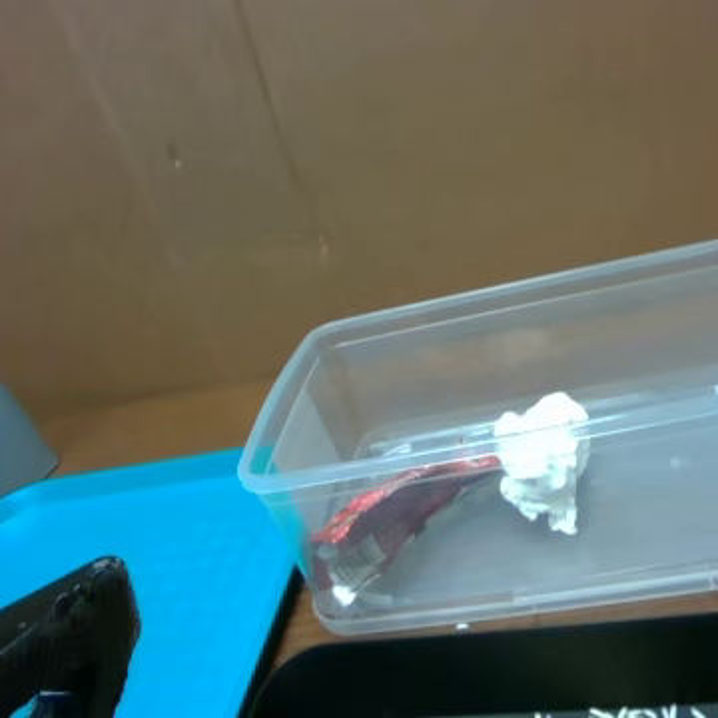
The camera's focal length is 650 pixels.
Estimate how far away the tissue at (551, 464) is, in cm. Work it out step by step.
Physical span ≈ 3.5 cm
Opposite edges: (503, 467), (585, 462)
Span in pixels = sqrt((585 - 503)^2 + (467 - 462)^2) = 82 px
Depth = focal length * physical span / span in pixels = 650 * 3.5 / 82 = 27.7 cm
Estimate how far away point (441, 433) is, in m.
0.476
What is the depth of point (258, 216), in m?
0.595
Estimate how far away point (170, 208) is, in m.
0.595
